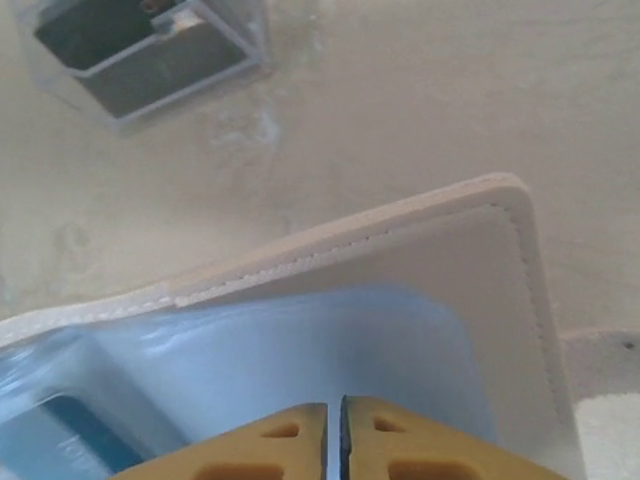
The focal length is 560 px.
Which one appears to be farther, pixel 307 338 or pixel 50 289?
pixel 50 289

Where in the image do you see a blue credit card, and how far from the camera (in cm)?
(3, 469), 10.4 cm

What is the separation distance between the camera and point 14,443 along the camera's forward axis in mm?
101

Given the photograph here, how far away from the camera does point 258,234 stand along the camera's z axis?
0.26 m

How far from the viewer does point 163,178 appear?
0.29 m

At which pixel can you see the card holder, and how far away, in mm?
(481, 255), 91 mm

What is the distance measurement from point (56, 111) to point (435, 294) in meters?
0.31

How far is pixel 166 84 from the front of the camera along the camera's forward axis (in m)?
0.27

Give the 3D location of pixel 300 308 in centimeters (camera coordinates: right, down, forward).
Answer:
(-0.3, 1.2, 9.7)

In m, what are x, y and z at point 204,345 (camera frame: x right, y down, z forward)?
(-0.021, 0.019, 0.102)

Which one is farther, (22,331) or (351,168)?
(351,168)

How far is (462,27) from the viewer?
20.6cm

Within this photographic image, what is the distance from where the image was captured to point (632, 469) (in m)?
0.18

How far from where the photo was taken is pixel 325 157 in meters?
0.24

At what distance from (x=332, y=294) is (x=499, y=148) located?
0.424 feet

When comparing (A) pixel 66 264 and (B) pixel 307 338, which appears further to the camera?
(A) pixel 66 264

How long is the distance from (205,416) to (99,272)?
228 millimetres

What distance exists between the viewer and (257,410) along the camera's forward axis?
0.355ft
